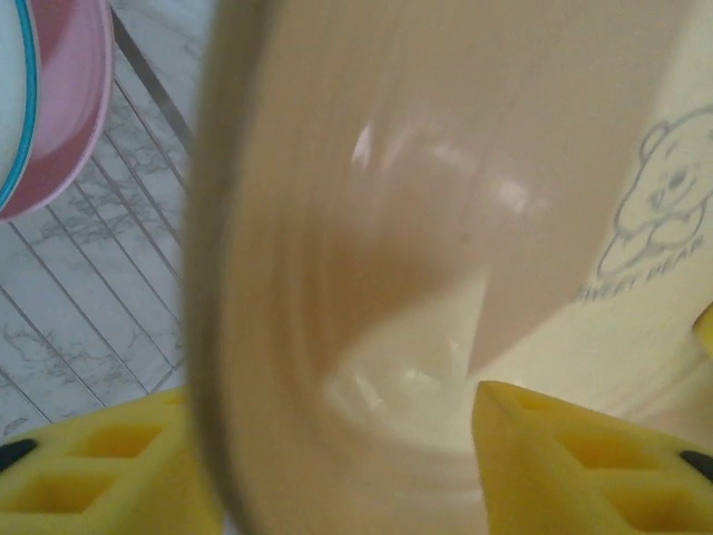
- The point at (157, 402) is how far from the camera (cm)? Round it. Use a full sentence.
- Seen from the camera, the point at (157, 402) lies at a depth of 8cm.
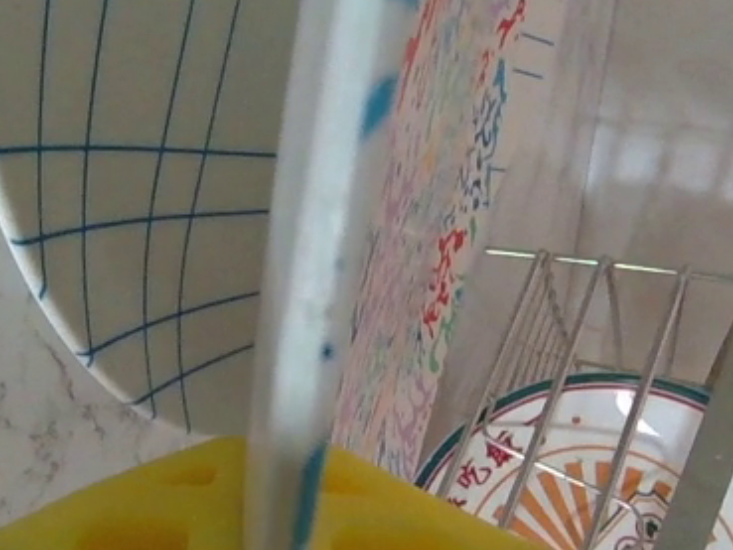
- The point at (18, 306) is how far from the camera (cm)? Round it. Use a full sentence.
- Seen from the camera, the point at (18, 306) lies at a depth of 12cm.
